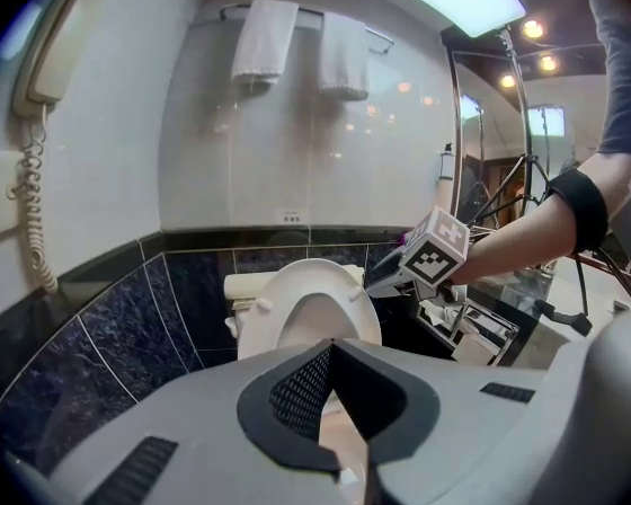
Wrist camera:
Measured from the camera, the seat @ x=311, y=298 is 14.2 inches away.
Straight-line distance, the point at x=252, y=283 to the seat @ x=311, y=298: 8.0 inches.
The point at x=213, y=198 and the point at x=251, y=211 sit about 4.6 inches from each other.
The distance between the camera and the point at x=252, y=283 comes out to 18.6 inches.
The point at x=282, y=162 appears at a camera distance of 18.2 inches.
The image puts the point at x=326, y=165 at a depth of 19.5 inches.
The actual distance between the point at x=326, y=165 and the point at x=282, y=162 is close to 5.3 inches.
